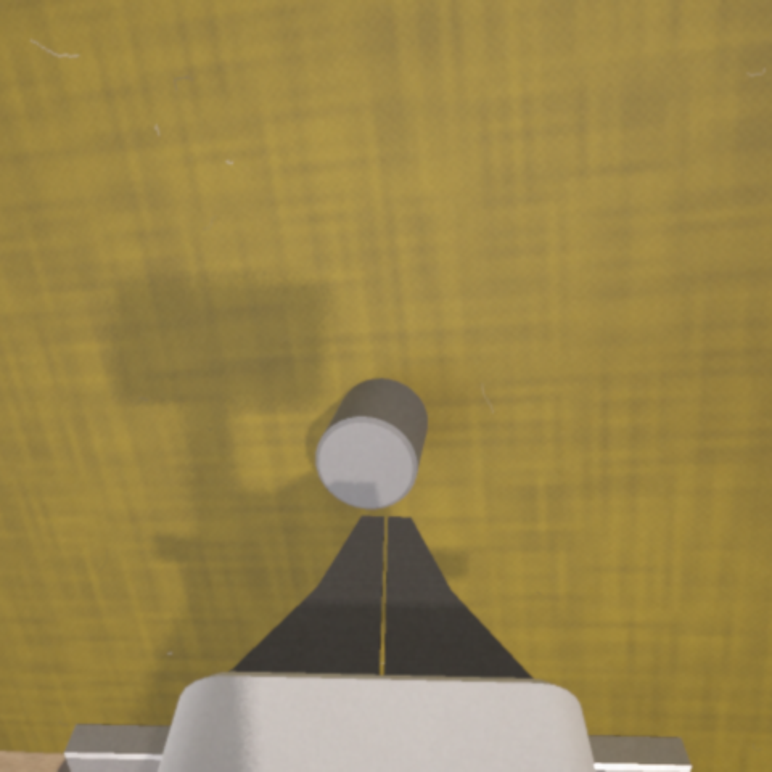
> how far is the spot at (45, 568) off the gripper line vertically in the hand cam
down 9.2 cm
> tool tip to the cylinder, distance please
roughly 4.3 cm
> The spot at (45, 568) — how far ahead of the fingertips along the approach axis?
roughly 8.0 cm
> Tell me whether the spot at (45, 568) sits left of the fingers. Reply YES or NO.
YES
